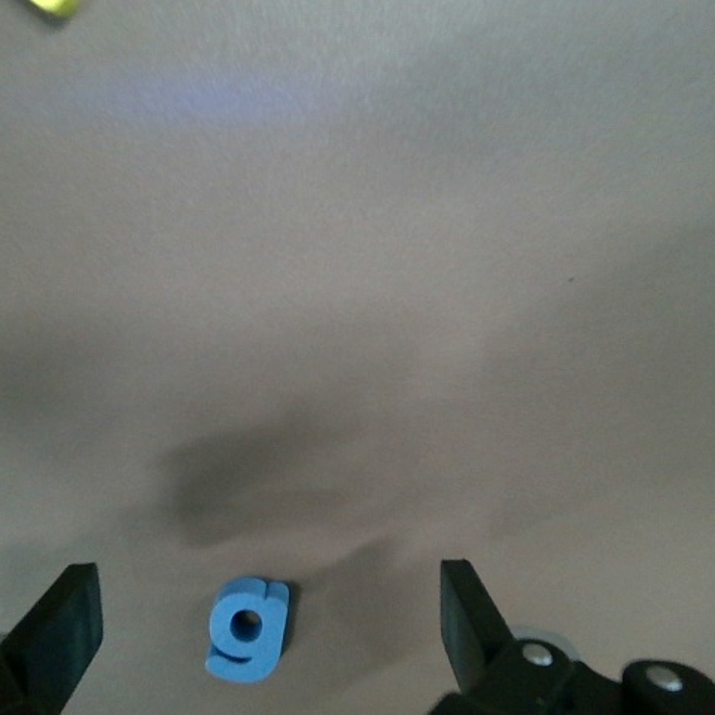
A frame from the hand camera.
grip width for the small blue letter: 0.023 m.
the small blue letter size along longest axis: 0.034 m.
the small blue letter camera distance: 0.183 m.
